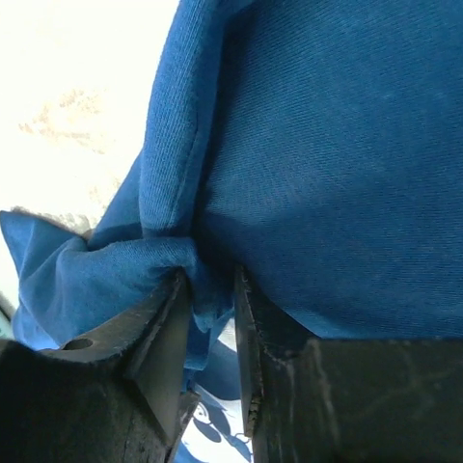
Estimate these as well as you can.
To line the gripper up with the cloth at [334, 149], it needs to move 3.3 centimetres right.
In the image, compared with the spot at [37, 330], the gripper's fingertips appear higher.
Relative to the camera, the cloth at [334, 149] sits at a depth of 9.6 centimetres.
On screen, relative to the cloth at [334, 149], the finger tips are lower.
